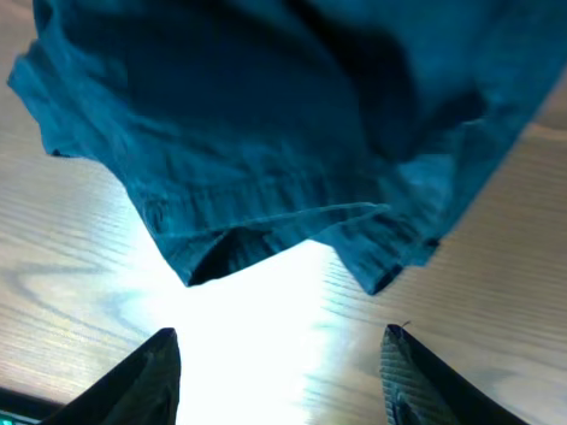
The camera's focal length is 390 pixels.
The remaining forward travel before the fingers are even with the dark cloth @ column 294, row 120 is 7.9 centimeters.
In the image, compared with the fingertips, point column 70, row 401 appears lower.
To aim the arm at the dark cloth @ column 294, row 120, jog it 0.6 centimeters to the right and 4.2 centimeters up.
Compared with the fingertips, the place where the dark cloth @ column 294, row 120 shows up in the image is higher.
